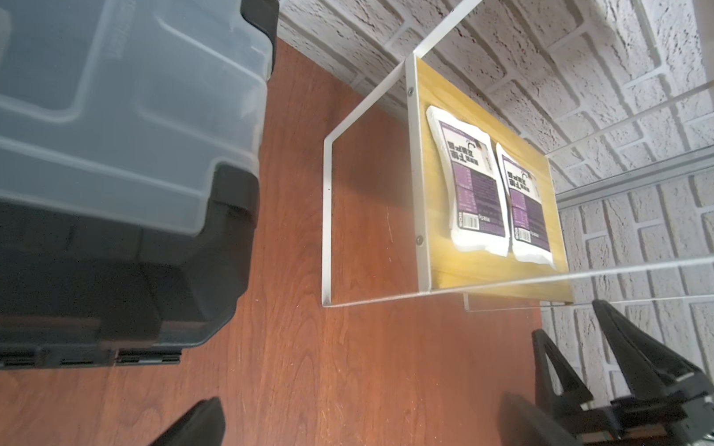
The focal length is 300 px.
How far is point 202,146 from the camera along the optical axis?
0.12 m

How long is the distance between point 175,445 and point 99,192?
7.8cm

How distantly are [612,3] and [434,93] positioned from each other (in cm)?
26.7

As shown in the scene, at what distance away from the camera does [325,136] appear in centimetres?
39.8

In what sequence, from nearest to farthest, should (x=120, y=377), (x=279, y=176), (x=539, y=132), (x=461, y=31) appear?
1. (x=120, y=377)
2. (x=279, y=176)
3. (x=461, y=31)
4. (x=539, y=132)

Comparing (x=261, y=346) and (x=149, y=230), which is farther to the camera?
(x=261, y=346)

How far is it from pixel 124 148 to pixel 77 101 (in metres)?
0.02

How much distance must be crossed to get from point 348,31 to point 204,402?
42.0cm

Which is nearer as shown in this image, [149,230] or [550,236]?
[149,230]

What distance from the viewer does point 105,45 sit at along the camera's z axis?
0.361 ft

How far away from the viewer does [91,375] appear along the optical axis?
0.21m

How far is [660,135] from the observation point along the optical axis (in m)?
0.53

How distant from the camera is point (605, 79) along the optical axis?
0.44 m

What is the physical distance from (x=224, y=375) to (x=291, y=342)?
0.07 metres

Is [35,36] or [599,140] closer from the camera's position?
[35,36]

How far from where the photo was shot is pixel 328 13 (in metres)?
0.38

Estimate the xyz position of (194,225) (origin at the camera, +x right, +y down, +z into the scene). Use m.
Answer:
(-0.061, 0.001, 0.114)

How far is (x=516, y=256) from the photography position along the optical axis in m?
0.30

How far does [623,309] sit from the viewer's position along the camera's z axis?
1.927 feet

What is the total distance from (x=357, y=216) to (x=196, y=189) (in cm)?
28.8

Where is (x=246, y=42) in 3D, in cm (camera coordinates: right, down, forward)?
(-5.2, -8.0, 14.6)

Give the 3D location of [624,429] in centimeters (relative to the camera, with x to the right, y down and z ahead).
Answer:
(20.9, 15.1, 21.9)

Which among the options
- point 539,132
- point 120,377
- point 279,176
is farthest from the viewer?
point 539,132
